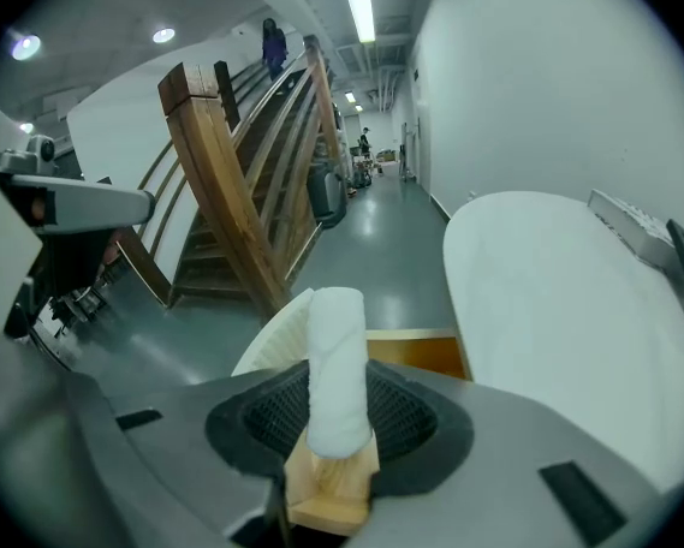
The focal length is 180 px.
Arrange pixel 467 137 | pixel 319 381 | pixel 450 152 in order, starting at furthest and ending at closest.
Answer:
pixel 450 152, pixel 467 137, pixel 319 381

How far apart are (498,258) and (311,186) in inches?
73.04

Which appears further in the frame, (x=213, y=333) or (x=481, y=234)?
(x=213, y=333)

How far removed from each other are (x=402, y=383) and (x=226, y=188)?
2.475 ft

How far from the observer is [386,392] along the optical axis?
3.07 inches

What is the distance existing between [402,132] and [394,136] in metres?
0.68

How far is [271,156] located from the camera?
1034mm

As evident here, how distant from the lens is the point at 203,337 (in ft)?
3.58

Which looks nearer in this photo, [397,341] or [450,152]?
[397,341]

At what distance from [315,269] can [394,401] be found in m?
1.40

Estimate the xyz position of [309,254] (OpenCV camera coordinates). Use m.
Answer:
(-0.296, -0.181, 1.632)

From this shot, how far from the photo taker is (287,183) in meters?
1.30

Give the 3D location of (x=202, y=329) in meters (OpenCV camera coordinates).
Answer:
(-1.060, 0.425, 1.146)

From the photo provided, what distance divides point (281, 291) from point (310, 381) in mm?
902

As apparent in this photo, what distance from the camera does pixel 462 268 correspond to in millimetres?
111

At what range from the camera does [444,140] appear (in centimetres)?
140.9

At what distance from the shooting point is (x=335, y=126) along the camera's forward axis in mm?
1960

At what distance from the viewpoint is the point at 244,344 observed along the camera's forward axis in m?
1.00

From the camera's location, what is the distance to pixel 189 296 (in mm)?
1481

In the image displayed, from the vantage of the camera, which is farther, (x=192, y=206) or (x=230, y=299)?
(x=192, y=206)

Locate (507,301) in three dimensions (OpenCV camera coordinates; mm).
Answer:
(96, 15, 83)

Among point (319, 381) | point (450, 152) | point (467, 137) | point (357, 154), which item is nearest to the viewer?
point (319, 381)

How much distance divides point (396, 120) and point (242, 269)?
4.28 meters
